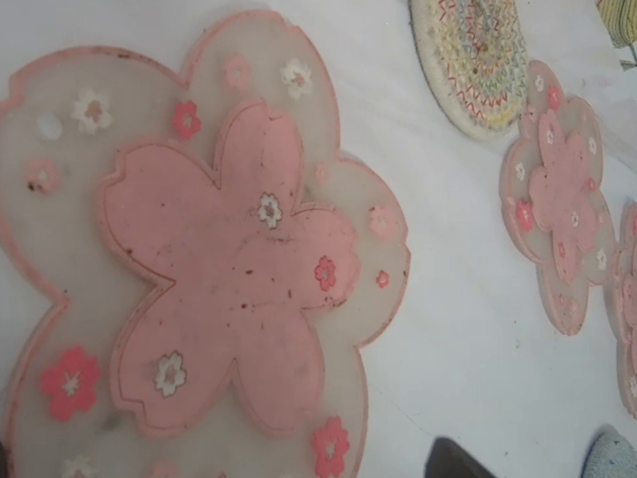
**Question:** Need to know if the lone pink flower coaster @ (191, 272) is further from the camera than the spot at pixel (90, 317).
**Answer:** yes

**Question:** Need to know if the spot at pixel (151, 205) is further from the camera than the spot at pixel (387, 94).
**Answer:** no

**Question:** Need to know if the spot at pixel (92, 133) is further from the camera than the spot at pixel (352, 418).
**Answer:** no

